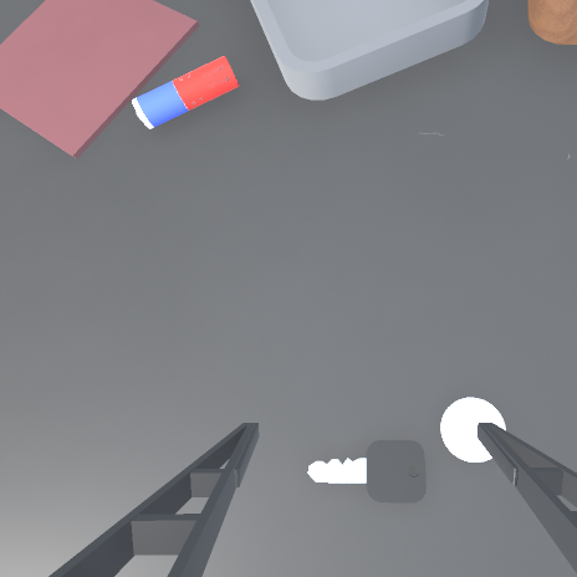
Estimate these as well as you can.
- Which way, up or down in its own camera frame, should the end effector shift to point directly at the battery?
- Up.
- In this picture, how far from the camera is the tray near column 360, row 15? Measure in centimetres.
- Approx. 21.4 cm.
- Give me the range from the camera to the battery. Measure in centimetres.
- Approx. 20.2 cm.
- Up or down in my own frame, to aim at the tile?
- Up.
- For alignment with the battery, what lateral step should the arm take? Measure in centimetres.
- 8.0 cm left.
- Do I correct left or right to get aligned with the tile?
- Left.
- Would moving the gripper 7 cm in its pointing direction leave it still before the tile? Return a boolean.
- True
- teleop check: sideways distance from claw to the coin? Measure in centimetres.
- 3.7 cm right.
